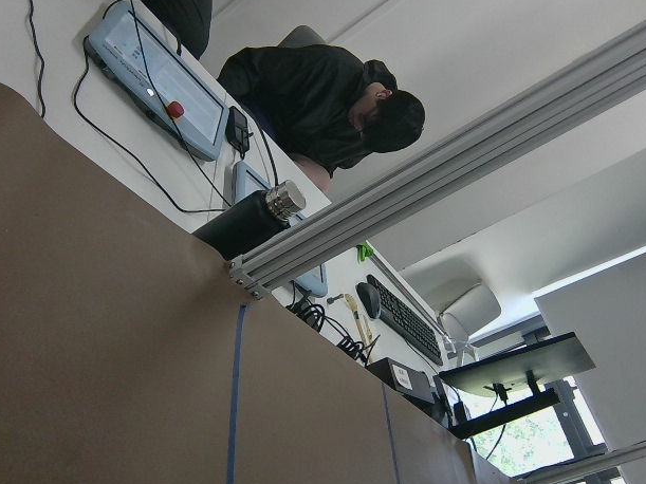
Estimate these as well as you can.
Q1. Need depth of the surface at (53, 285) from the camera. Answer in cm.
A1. about 44.4 cm

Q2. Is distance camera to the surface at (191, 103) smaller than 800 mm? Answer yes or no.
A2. no

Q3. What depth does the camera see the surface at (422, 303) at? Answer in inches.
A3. about 72.0 in

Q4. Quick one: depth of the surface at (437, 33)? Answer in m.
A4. about 2.426 m

